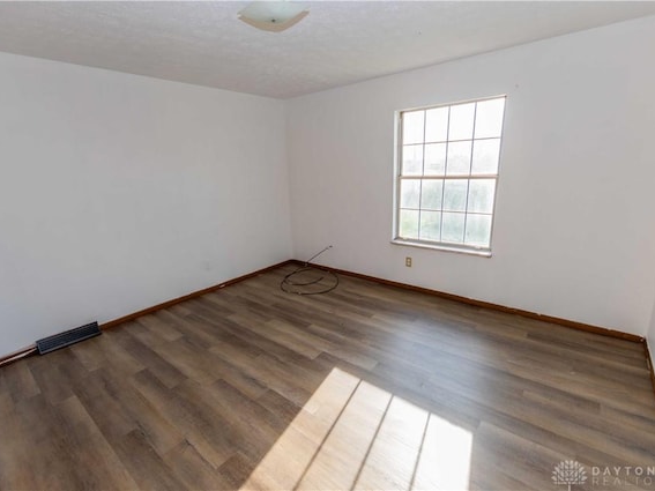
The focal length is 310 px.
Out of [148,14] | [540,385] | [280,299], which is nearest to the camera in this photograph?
[148,14]

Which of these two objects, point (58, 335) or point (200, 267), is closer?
point (58, 335)

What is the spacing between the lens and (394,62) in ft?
9.72

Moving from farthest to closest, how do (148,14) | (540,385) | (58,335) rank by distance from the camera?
(58,335) > (540,385) > (148,14)

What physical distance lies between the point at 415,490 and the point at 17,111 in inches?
146

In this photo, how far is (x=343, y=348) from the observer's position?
8.78ft

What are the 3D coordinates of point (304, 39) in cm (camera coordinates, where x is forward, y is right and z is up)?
(228, -17, 150)

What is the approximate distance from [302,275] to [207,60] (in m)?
2.81

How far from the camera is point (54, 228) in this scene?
2.61 m

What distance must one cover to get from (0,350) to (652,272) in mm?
5237

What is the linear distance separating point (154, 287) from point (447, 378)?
3028mm

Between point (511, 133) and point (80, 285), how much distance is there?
4.19m

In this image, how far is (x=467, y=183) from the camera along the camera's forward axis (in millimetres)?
3266

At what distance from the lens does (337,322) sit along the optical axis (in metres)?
3.10

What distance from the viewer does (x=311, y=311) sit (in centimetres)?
336

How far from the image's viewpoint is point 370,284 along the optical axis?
4040 mm

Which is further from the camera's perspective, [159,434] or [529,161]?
[529,161]

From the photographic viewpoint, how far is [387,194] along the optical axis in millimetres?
3754

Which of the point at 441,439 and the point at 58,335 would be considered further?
the point at 58,335

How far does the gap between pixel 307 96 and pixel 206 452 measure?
158 inches

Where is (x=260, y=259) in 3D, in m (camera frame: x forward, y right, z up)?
(4.55, -0.99, -0.20)

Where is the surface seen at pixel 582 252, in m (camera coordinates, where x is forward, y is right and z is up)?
(2.76, 2.14, -0.06)

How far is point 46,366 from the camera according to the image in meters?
2.46
